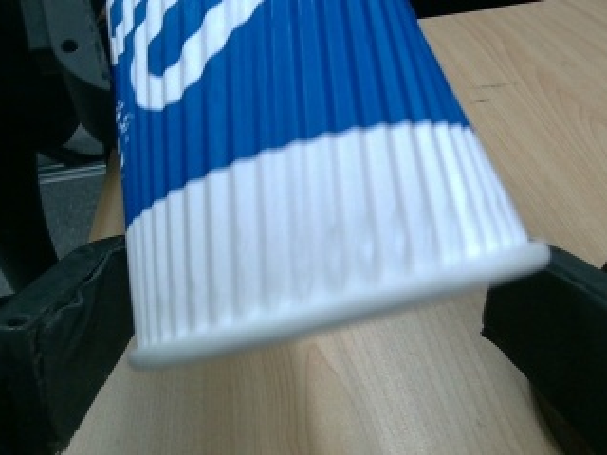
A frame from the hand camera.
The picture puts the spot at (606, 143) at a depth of 0.293 m.
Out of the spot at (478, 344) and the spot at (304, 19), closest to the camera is the spot at (304, 19).
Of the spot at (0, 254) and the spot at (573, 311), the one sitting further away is the spot at (0, 254).
